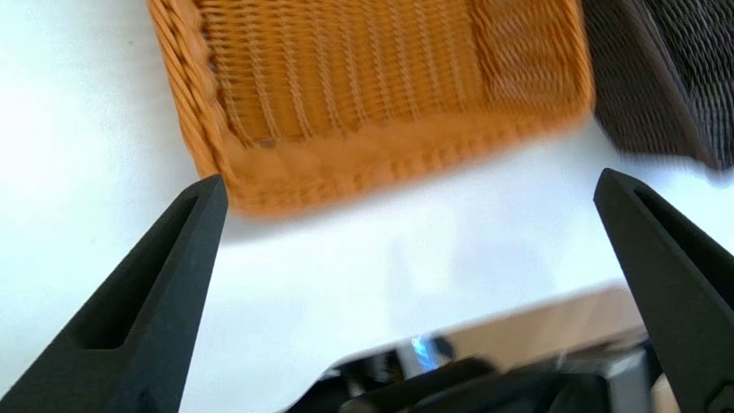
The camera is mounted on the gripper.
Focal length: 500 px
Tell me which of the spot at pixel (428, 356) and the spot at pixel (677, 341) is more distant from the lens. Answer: spot at pixel (428, 356)
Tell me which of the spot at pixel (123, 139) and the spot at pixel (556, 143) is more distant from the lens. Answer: spot at pixel (556, 143)
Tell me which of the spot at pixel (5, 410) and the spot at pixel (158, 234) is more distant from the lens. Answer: spot at pixel (158, 234)
